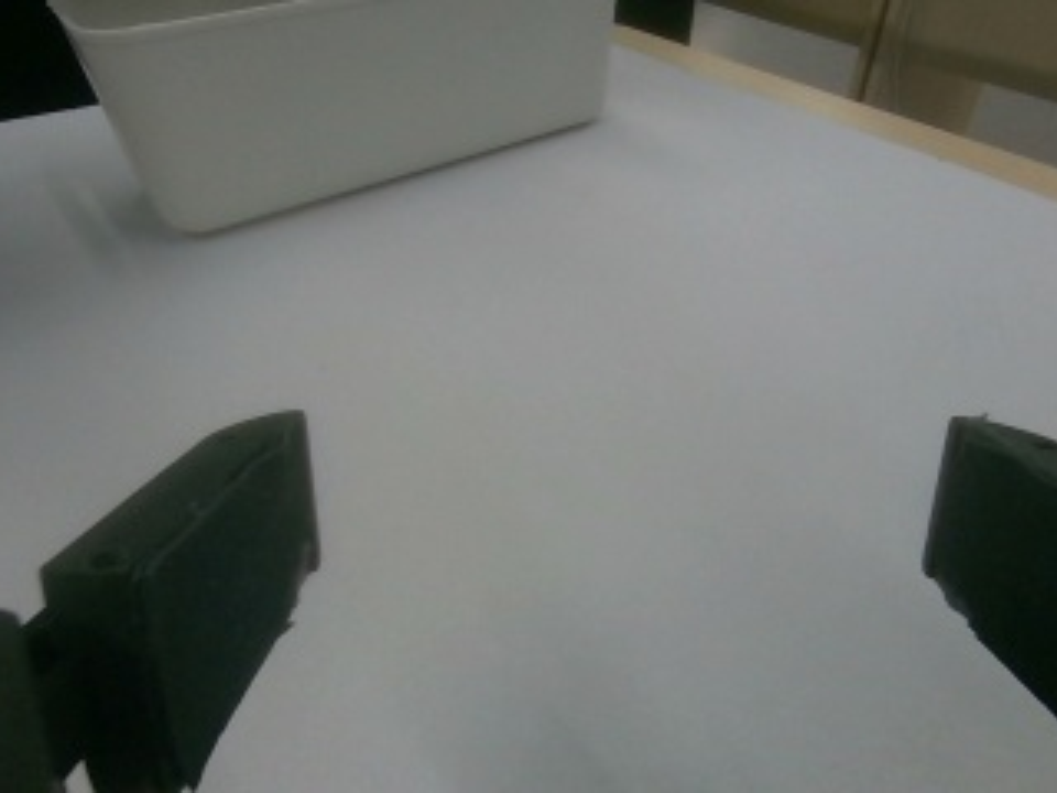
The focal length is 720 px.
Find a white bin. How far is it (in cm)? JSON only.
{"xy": [279, 100], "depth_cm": 32.2}
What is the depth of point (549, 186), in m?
0.381
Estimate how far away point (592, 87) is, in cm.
42.2
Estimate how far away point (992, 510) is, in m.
0.090
